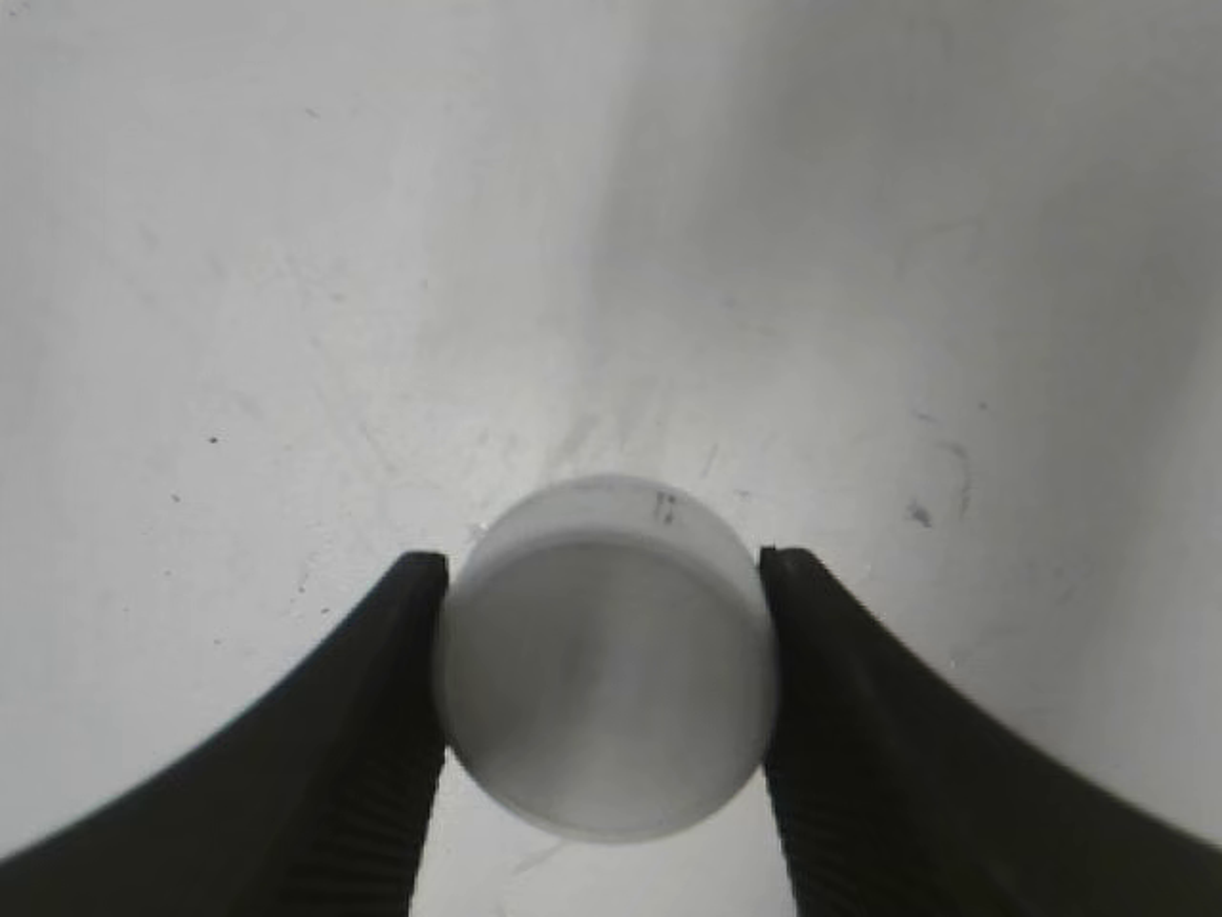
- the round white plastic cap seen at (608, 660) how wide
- approximately 1.5 in
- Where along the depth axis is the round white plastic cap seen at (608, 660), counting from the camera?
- approximately 4.0 in
